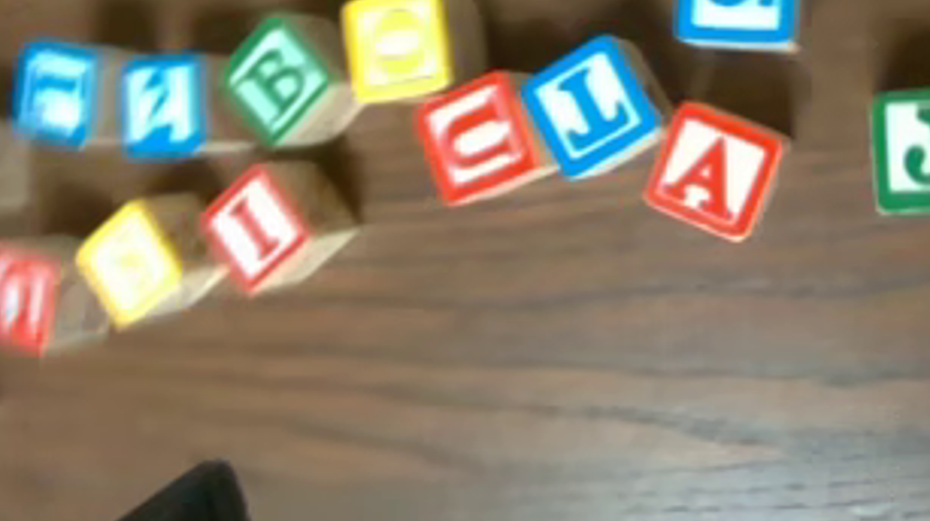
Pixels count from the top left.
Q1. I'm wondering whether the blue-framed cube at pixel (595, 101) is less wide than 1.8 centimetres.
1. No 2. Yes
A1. 1

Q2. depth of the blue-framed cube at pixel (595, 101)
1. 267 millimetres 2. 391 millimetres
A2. 1

